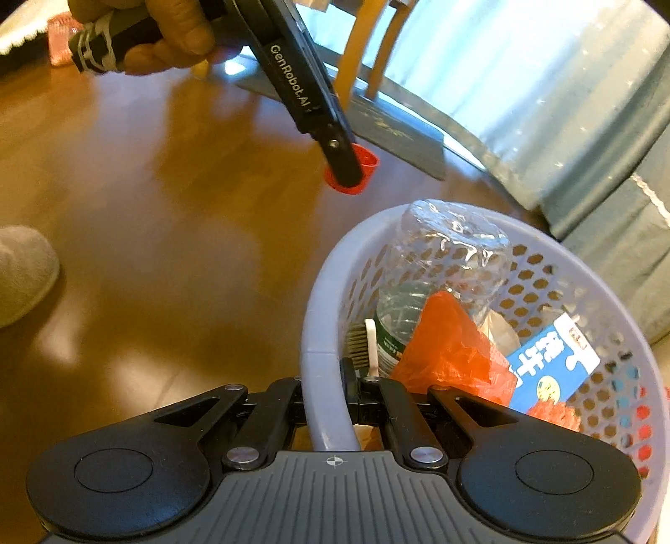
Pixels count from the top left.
Compare pixel 221,316 with pixel 553,135: which one is closer to the camera?
pixel 221,316
How far is pixel 194,261 from where the picture was taken in inches?
~12.9 inches
From the camera's point of view, is pixel 153,269 or pixel 262,203 farther away?
pixel 262,203
